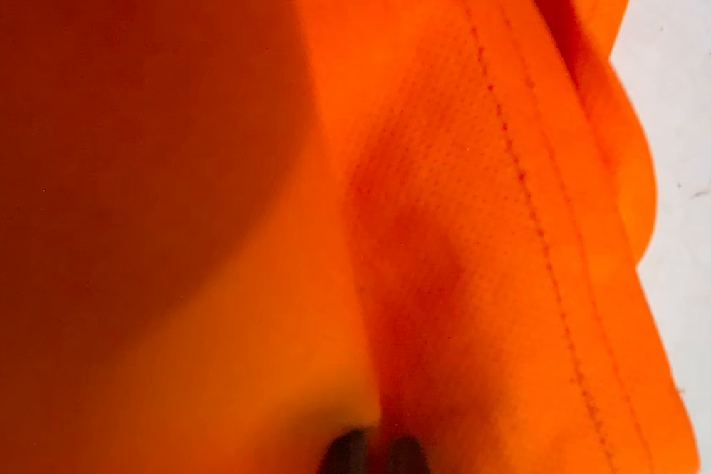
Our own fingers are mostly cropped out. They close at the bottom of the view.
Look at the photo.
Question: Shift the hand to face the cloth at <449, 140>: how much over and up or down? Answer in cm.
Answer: 1.2 centimetres right, then 5.6 centimetres up

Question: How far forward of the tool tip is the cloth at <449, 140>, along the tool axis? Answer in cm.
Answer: 2.0 centimetres

